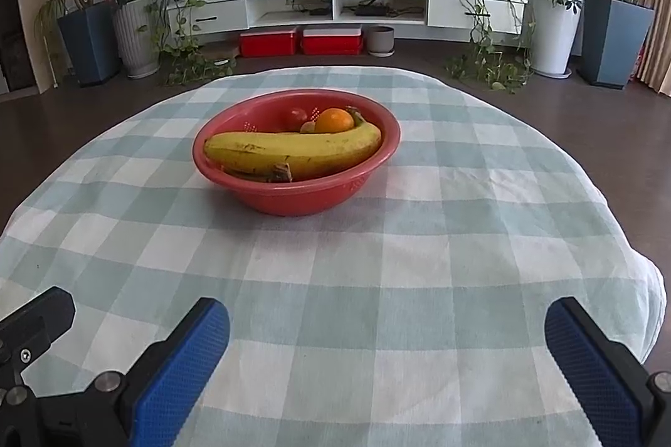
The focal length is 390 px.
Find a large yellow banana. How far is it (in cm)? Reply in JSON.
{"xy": [250, 153], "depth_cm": 27.9}
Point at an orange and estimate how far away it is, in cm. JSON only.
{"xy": [333, 119], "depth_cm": 34.5}
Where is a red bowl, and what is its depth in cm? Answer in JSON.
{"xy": [267, 113], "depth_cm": 40.2}
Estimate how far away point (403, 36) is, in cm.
216.1
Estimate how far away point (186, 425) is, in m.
0.174
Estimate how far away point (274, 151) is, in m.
0.284
